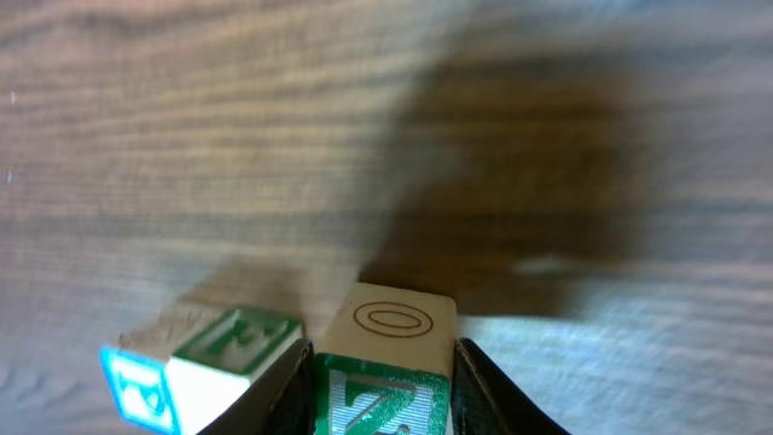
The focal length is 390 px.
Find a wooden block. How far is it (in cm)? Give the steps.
Position in the image: (384, 351)
Endpoints: (315, 359), (452, 359)
Size in the image = 452 − 315 = 137 px
Real size ≈ 2.9 cm
Depth = focal length × real size ÷ size in the image = 390 × 2.9 ÷ 137 = 8.3 cm
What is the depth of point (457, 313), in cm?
10.8
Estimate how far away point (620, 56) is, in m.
0.076
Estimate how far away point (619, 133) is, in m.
0.081
